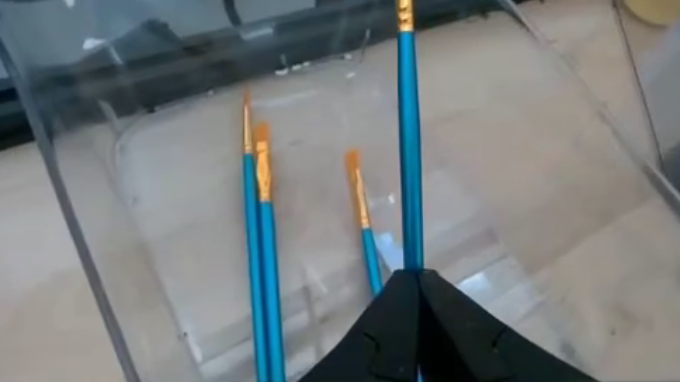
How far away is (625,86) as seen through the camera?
0.964 feet

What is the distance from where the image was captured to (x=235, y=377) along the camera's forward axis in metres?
0.17

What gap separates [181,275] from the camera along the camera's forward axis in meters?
0.19

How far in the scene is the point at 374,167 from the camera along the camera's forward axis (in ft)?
0.74

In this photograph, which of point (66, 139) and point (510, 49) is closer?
point (66, 139)

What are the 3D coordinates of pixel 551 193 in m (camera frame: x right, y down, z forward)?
(0.116, 0.001, 0.241)

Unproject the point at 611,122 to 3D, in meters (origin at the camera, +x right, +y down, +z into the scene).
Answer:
(0.171, -0.043, 0.275)

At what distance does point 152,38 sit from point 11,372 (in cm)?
14.4

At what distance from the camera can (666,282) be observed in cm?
22.6

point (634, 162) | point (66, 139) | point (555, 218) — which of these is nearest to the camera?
point (66, 139)

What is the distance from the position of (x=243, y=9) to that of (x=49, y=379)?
174 millimetres

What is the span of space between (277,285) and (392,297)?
10.7cm

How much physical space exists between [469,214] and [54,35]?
0.669ft

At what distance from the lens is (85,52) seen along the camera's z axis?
0.671 feet

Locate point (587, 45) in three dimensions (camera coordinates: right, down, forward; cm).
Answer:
(17.2, -10.1, 30.7)

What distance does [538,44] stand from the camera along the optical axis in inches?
11.76

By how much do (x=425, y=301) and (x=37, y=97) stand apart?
194mm

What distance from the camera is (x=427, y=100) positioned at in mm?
257

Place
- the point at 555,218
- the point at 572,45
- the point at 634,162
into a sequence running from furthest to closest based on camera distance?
1. the point at 572,45
2. the point at 634,162
3. the point at 555,218

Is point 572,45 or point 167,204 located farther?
point 572,45

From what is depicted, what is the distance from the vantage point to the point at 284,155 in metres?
0.22

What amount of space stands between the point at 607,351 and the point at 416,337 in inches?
7.14

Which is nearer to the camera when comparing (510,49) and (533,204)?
(533,204)
